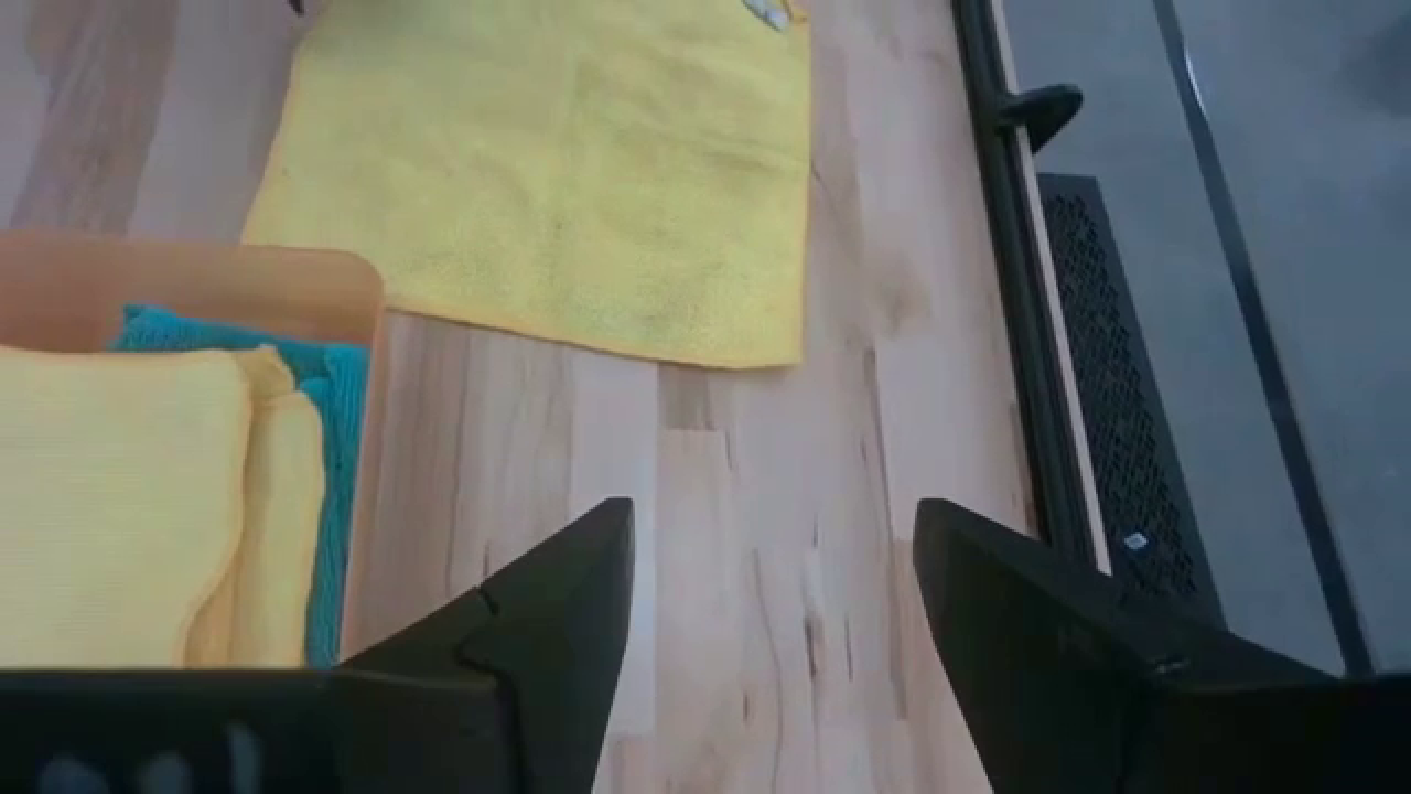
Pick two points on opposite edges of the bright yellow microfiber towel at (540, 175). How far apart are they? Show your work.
Physical span ≈ 30.3 cm
Edges: (268, 164), (805, 186)
Apparent span = √((805 - 268)² + (186 - 164)²) = 537 px
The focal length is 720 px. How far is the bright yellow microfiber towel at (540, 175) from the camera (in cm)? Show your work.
Depth = focal length × physical span / apparent span = 720 × 30.3 / 537 = 40.6 cm
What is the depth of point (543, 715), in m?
0.07
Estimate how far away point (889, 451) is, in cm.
41.0
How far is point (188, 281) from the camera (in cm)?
31.0
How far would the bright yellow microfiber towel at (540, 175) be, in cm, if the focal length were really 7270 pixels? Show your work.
Depth = focal length × physical span / apparent span = 7270 × 30.3 / 537 = 410.2 cm
